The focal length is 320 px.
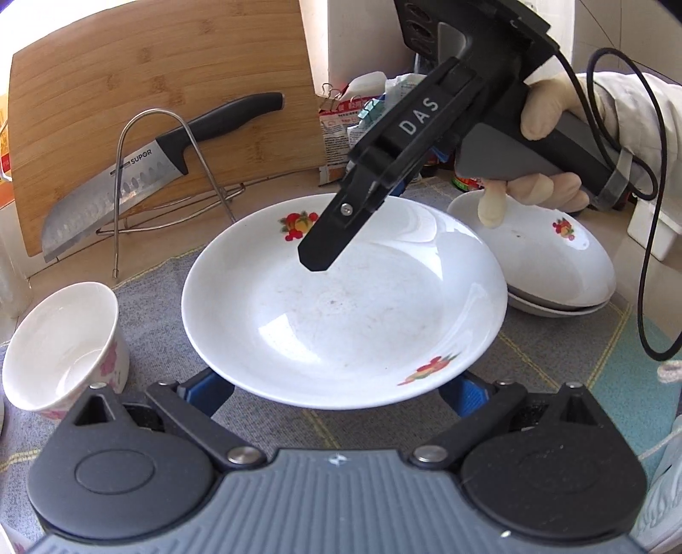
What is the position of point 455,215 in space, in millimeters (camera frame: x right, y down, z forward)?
(113, -69, 287)

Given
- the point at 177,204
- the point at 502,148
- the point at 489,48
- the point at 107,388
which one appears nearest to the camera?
the point at 107,388

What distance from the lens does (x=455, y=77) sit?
107mm

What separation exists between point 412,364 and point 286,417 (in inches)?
3.24

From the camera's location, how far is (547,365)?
196 millimetres

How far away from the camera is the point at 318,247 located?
152mm

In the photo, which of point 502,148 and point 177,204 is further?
point 177,204

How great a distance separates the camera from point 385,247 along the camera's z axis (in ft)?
0.704

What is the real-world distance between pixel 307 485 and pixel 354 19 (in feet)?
1.704

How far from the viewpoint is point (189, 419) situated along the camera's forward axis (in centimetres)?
7.3

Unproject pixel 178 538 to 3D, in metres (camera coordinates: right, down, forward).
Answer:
(-0.026, 0.041, 0.035)

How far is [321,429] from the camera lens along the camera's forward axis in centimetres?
17.1

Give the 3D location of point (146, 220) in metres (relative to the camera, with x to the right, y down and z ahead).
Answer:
(-0.245, -0.084, 0.349)

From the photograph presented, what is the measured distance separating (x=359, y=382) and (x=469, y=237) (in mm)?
105

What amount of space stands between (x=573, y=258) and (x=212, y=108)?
1.325 feet

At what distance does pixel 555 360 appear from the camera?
0.653 feet

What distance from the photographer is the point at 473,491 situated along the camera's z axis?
0.047 m

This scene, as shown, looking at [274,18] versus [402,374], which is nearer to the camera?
[402,374]

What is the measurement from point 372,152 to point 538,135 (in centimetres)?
10.8

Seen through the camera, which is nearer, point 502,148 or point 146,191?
point 502,148

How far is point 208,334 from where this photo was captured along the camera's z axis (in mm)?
140

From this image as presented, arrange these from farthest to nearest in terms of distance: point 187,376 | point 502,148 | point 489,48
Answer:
point 187,376, point 502,148, point 489,48

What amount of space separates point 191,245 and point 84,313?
145 millimetres
